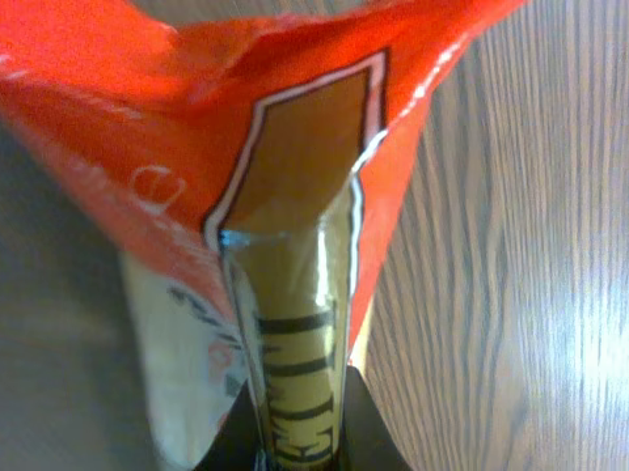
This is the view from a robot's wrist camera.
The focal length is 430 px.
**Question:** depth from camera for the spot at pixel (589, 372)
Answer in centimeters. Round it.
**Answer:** 16 cm

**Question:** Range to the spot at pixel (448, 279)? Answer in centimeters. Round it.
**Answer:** 13 cm

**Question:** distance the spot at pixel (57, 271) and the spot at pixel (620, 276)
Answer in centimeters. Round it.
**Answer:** 17 cm

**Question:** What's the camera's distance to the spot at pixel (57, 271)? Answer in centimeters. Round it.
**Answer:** 12 cm

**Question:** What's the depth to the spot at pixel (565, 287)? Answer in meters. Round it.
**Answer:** 0.14 m

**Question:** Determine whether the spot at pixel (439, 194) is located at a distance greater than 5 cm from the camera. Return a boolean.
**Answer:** True

